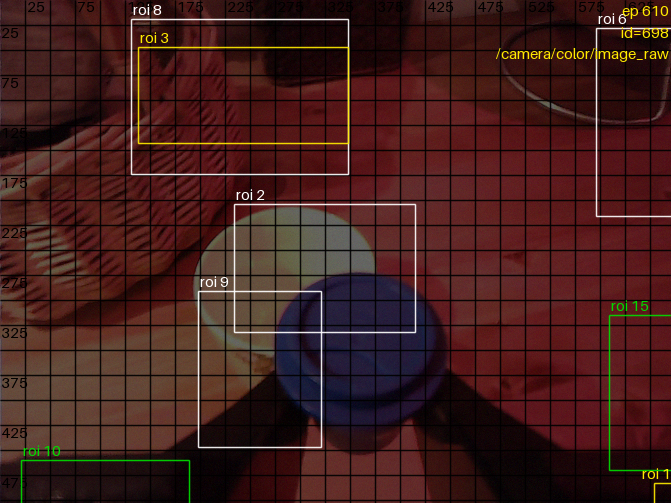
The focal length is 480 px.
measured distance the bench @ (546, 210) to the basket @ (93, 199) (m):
0.296
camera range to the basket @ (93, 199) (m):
0.223
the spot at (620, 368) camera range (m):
0.275
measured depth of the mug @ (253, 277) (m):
0.256
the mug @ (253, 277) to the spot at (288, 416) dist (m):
0.158
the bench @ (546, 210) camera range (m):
0.351
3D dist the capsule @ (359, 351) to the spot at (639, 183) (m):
0.369
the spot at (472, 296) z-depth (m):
0.304
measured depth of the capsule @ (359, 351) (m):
0.090
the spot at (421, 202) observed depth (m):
0.354
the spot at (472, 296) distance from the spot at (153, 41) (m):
0.269
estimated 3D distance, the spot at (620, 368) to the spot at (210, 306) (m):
0.232
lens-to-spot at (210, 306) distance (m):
0.212
